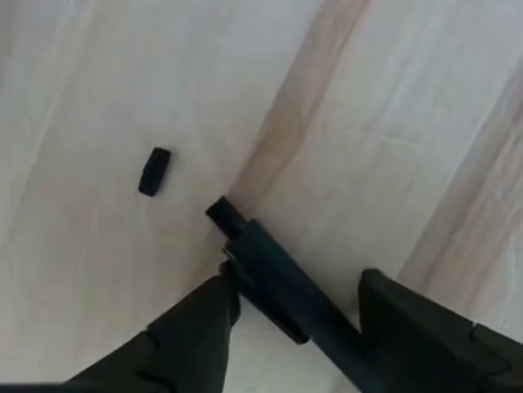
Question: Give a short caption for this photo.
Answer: Gripper holding a black pen over a wooden surface

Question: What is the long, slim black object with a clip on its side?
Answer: It looks like a black pen.

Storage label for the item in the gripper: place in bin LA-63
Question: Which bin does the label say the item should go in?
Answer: Bin LA-63

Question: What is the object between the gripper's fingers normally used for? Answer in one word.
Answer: Writing

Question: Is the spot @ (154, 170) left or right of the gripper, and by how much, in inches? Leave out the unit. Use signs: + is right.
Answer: -1.3

